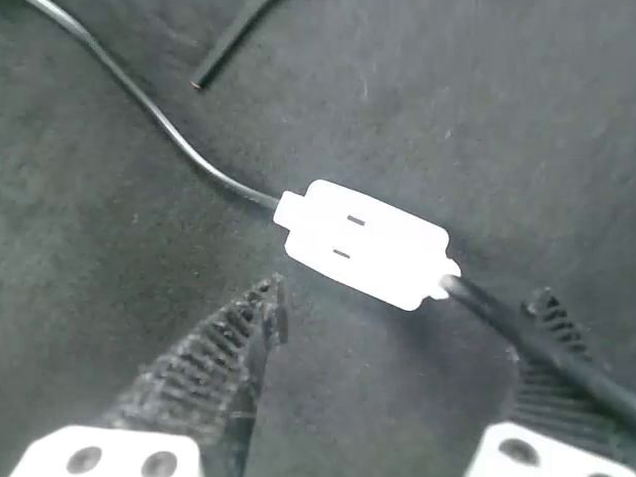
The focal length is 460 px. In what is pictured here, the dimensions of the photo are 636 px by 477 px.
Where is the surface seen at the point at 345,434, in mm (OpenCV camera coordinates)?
(10, 75, 182)

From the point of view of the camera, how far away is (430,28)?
0.17 metres

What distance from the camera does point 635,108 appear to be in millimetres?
165

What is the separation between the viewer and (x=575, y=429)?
0.08m

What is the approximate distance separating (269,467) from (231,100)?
14.2 centimetres

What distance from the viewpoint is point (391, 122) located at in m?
0.17

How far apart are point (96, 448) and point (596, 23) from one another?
19.3 cm

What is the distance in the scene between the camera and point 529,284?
6.83 inches

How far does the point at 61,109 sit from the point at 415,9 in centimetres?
13.6

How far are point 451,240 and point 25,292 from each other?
166 mm

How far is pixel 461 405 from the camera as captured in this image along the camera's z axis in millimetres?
178

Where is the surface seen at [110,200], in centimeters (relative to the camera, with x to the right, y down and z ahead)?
(-7.9, -1.5, 17.8)

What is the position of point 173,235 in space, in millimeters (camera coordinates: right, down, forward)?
(-55, -1, 178)

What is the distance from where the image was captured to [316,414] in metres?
0.18

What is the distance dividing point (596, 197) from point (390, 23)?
0.10 m

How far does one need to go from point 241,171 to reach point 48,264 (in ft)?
0.28

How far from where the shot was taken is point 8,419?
188mm

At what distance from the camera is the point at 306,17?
168mm
